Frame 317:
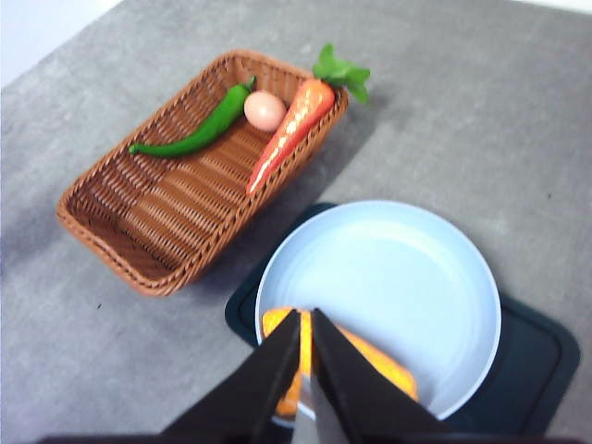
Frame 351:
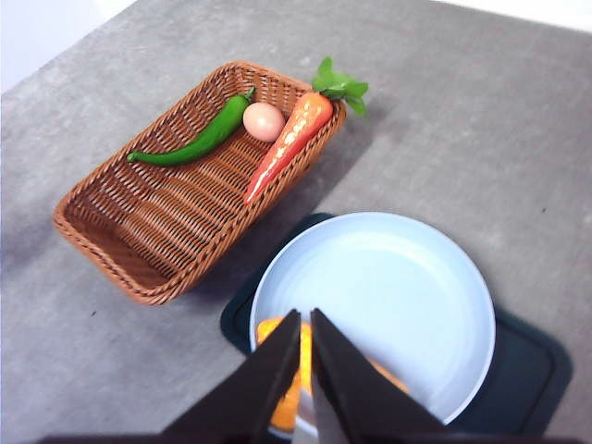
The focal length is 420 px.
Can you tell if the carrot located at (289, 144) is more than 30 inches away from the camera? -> No.
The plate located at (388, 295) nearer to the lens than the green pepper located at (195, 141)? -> Yes.
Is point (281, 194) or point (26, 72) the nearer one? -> Point (281, 194).
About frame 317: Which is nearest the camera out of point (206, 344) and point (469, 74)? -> Point (206, 344).
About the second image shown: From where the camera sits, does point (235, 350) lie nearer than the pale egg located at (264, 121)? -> Yes.
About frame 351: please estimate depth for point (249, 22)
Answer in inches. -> 27.3 inches.
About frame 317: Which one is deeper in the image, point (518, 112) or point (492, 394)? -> Point (518, 112).
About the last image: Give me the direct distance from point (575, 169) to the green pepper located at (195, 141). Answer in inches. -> 16.3 inches.
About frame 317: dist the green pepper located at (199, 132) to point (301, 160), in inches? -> 5.8 inches.
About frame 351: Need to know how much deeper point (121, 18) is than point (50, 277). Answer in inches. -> 12.3 inches.
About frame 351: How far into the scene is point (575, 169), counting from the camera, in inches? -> 16.8 inches.
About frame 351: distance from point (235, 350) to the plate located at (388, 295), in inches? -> 5.9 inches.
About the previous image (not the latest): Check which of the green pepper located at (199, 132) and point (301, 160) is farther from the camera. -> The green pepper located at (199, 132).
